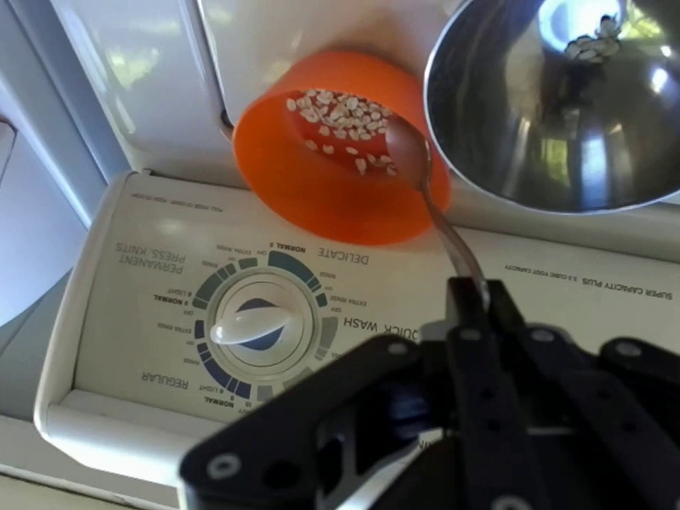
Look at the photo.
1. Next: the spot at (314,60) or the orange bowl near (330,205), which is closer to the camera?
spot at (314,60)
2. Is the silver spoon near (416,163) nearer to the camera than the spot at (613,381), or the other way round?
spot at (613,381)
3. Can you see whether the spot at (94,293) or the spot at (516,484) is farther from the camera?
spot at (94,293)
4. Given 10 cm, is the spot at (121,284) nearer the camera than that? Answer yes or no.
No.
